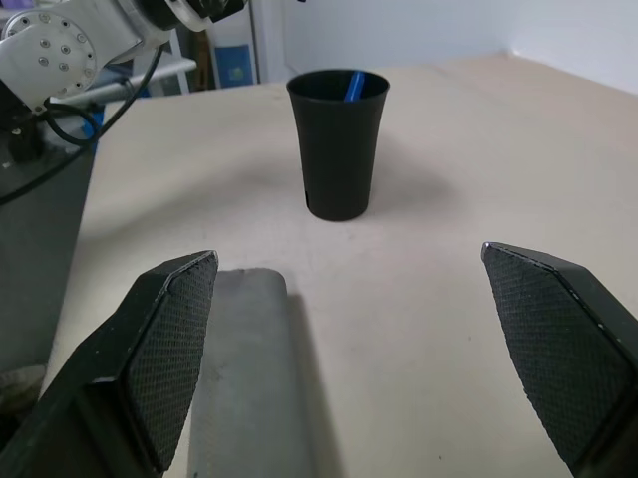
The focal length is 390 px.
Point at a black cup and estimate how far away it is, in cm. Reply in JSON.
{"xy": [344, 159], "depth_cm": 31.6}
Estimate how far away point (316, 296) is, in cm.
28.6
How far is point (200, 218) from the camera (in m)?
0.366
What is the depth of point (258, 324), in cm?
23.4
